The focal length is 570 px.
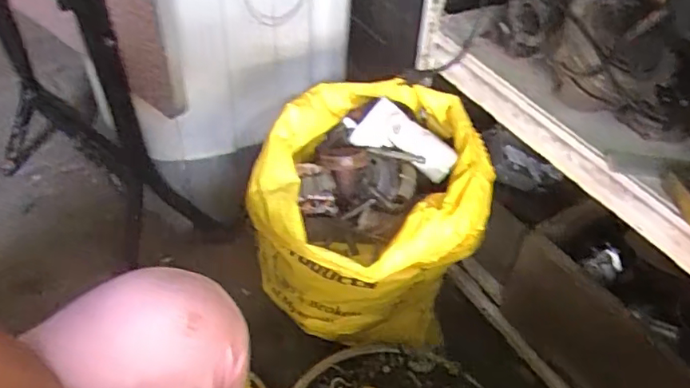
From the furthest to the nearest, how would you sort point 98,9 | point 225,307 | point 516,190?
point 516,190 → point 98,9 → point 225,307

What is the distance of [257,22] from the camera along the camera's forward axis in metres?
0.782

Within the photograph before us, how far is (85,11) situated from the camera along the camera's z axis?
0.710m

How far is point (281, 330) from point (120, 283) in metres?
0.557

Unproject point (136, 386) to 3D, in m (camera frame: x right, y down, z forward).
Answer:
(-0.129, 0.120, 0.363)

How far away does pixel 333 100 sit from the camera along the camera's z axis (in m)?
0.772

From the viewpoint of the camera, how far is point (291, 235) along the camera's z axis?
2.020ft

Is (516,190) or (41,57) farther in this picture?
(41,57)

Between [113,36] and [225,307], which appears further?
[113,36]

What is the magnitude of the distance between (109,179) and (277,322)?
0.475 meters

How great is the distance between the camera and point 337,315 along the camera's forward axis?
0.811 meters

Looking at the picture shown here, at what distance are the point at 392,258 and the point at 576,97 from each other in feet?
0.957

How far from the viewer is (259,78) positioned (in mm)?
844

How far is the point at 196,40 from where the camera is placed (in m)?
0.795

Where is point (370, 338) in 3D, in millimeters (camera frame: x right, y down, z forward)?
(40, 222, 872)

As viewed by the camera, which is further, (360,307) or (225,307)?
(360,307)

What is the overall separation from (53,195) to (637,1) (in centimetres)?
102.9

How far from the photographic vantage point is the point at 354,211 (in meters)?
0.733

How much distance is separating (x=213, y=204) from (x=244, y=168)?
8.9 centimetres

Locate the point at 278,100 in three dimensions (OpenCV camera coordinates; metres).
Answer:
(-0.101, -0.142, 0.875)

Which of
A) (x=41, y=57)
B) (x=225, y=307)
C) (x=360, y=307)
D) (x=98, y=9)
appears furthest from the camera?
(x=41, y=57)

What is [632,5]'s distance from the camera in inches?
24.37

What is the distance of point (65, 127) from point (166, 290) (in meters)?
0.689
